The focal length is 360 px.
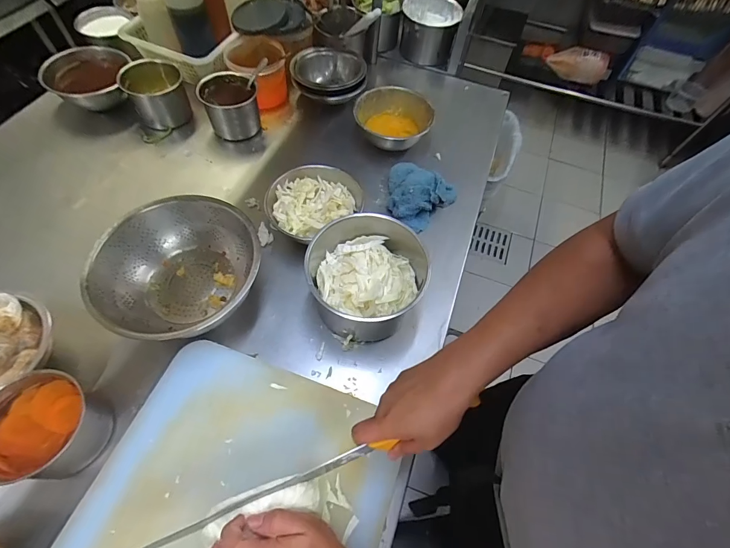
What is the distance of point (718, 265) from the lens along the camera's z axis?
0.216m

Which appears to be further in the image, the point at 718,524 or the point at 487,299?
the point at 487,299

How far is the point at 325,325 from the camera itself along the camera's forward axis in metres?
0.572

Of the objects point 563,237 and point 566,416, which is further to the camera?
point 563,237

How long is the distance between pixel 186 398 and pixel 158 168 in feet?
1.710

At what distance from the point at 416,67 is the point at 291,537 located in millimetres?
1050

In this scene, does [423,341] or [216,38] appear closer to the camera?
[423,341]

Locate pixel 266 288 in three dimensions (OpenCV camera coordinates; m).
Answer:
(-0.169, 0.025, 0.610)

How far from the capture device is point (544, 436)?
295 millimetres

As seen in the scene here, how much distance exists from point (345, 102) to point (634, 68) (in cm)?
179.8

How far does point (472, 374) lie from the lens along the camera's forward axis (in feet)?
1.150

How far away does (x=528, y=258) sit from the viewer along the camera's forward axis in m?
1.704

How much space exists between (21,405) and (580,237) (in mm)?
683

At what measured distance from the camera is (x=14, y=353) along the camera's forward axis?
48.0cm

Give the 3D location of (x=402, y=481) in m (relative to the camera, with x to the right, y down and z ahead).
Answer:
(0.050, 0.275, 0.470)

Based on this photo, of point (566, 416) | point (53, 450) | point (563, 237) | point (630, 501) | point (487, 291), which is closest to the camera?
point (630, 501)

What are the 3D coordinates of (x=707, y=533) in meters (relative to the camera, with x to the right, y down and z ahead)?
(0.161, 0.122, 0.167)

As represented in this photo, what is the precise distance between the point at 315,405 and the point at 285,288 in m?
0.206

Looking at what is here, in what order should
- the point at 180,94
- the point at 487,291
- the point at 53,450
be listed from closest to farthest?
1. the point at 53,450
2. the point at 180,94
3. the point at 487,291

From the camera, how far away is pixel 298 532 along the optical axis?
1.152ft

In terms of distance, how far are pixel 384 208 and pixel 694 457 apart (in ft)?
1.931

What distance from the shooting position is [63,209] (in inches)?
26.06

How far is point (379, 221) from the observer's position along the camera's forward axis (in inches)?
22.99
